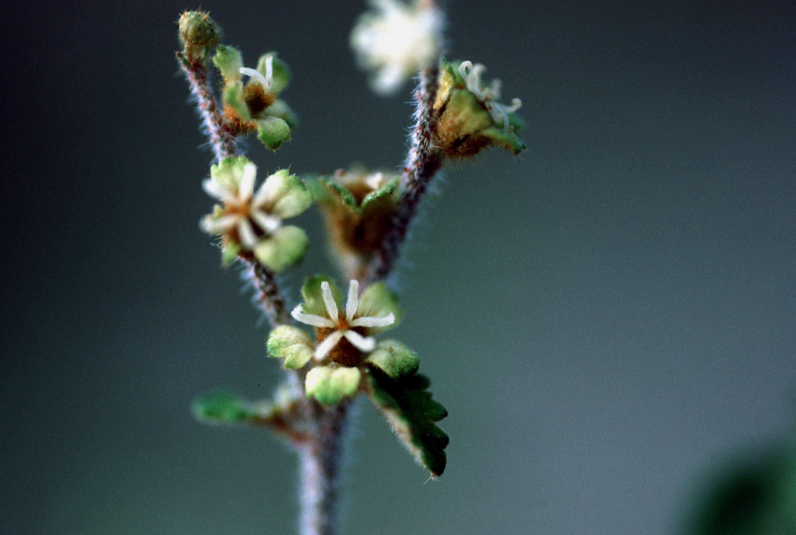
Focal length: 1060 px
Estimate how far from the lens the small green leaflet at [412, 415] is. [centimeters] Roughly 5.1 cm from the viewpoint.
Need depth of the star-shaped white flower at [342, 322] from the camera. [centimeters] Roughly 5.1 cm.
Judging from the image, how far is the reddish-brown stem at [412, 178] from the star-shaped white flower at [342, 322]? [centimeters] It's about 0.9 cm.
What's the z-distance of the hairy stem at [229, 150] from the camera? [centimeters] 5.3 cm from the camera.
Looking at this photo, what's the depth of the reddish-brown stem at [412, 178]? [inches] 2.1 in.
